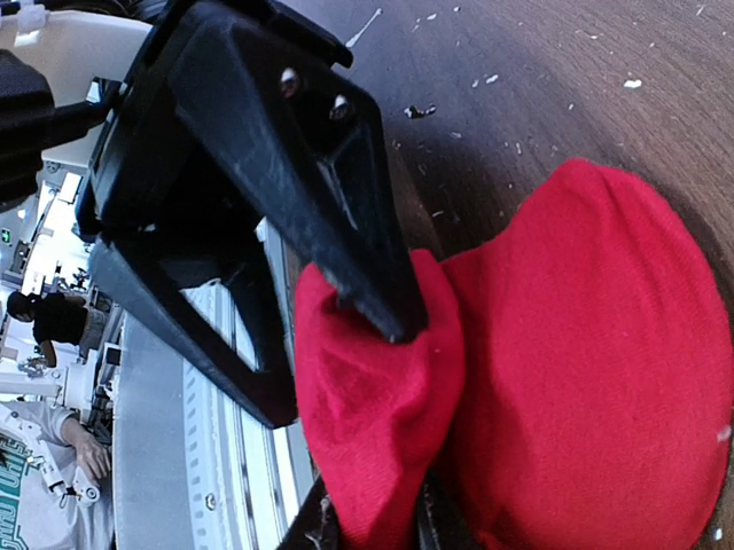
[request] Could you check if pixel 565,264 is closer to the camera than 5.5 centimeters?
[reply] nope
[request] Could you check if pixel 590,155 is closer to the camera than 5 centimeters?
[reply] nope
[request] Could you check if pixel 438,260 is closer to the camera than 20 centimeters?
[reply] yep
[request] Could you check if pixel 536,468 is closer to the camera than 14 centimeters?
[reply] yep
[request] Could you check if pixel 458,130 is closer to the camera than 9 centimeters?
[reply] nope
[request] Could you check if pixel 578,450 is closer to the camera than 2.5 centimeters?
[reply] nope
